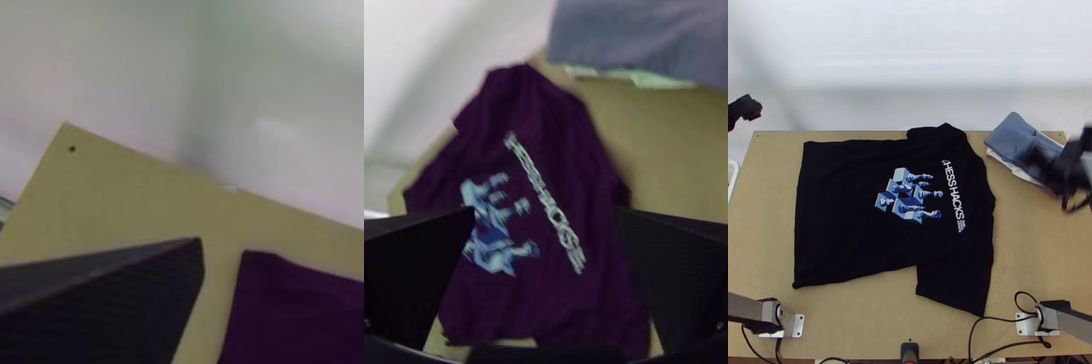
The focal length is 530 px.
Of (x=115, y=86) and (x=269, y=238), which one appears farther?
(x=115, y=86)

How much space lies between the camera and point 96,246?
1.558ft

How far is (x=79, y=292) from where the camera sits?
0.07m

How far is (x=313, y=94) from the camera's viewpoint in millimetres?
485

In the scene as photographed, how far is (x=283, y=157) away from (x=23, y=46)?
31.5cm

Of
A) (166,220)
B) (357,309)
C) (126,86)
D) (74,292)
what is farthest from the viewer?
(126,86)

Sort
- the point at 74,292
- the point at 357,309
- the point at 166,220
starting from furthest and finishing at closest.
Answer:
the point at 166,220
the point at 357,309
the point at 74,292

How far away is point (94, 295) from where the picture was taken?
7.6cm

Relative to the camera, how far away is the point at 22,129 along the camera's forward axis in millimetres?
695

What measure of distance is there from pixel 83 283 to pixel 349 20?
1.285 feet

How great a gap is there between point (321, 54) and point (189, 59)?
128 mm

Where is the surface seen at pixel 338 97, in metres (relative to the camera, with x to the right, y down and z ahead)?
(0.146, -0.079, 0.477)

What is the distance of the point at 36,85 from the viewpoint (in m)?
0.61

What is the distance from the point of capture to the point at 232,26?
45.3cm

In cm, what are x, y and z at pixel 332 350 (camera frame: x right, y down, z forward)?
(12.1, 14.7, 42.6)

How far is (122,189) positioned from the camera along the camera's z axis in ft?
1.67

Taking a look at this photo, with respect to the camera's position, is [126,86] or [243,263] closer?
[243,263]

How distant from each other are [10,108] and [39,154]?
86 millimetres

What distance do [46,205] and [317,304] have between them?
26.2 centimetres

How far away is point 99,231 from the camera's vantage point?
1.589 feet

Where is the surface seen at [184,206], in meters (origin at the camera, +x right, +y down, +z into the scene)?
(0.002, 0.023, 0.506)

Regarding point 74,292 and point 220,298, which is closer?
point 74,292

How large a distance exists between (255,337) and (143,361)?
36.5 cm
